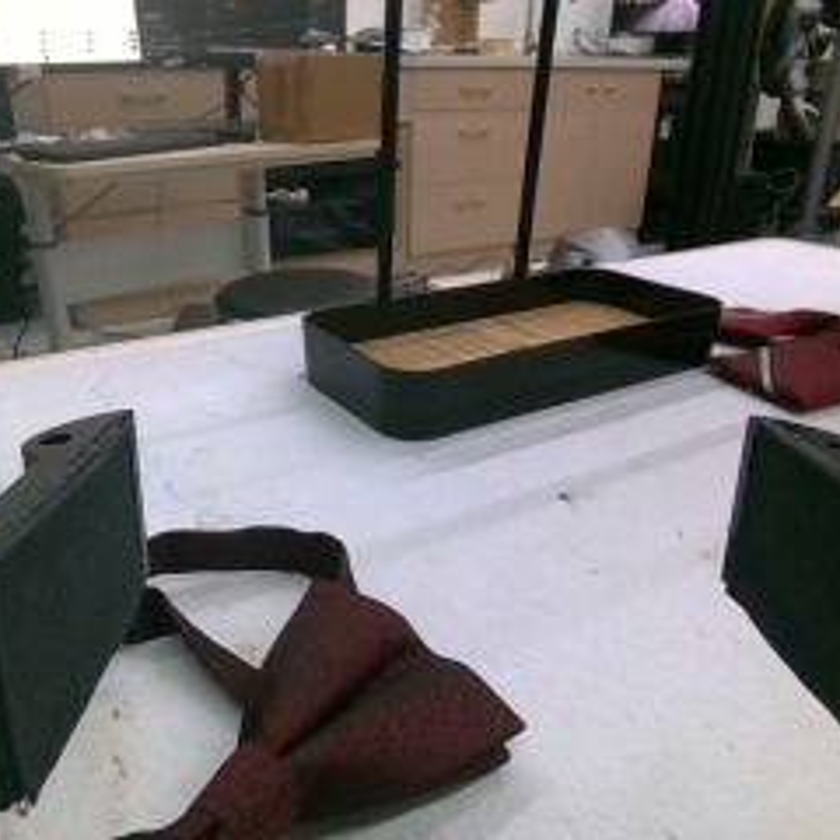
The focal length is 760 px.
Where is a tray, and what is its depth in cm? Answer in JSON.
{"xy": [547, 358], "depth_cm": 32.3}
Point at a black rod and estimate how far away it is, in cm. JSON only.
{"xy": [537, 131], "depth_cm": 41.5}
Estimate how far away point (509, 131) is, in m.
2.953
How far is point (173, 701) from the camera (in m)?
0.180
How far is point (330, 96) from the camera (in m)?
1.591
